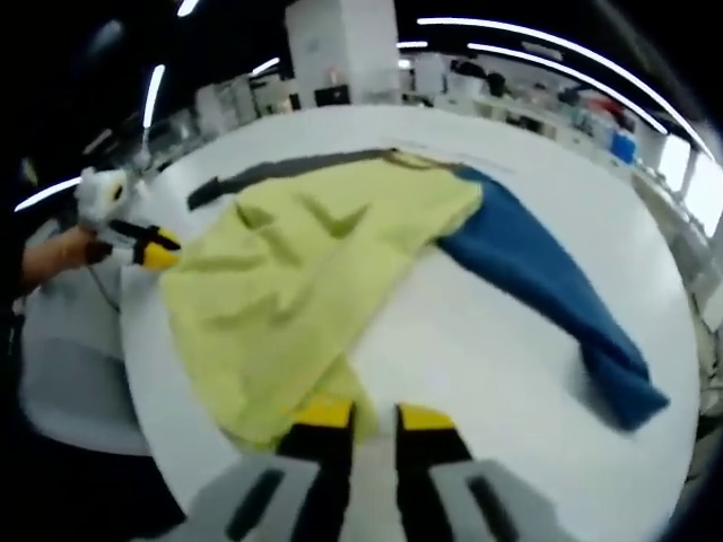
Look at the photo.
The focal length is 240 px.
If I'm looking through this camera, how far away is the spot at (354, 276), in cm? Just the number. 16.7
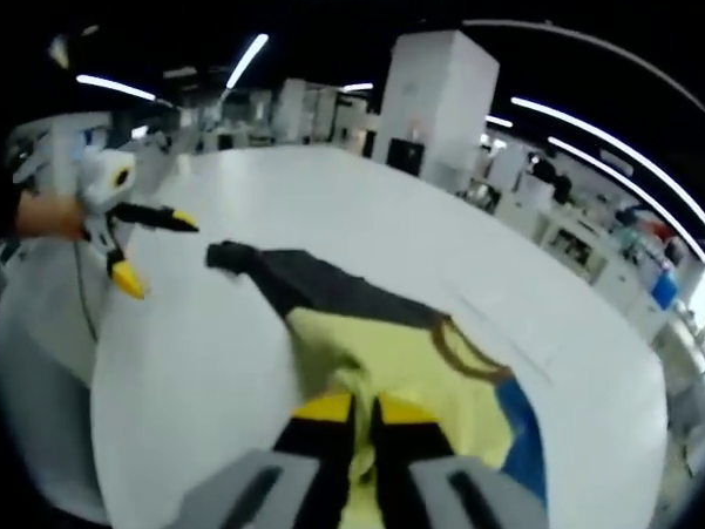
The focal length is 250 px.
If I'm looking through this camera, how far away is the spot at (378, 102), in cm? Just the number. 287.2
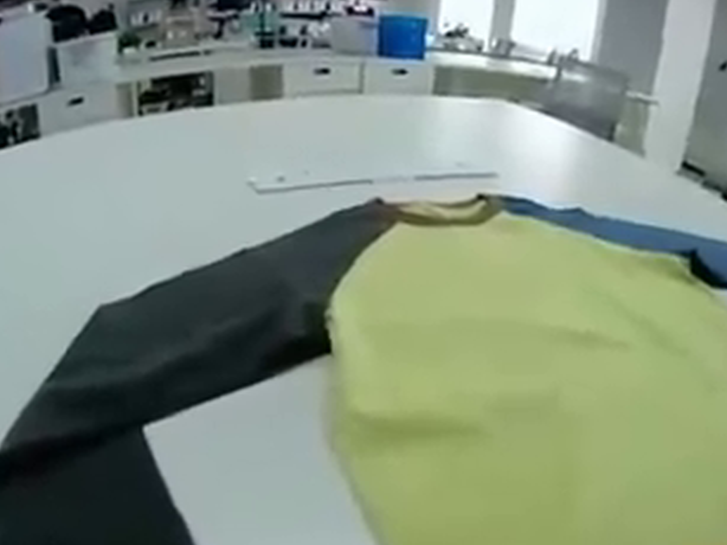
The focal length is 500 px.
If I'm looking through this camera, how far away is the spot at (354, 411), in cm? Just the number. 23.3
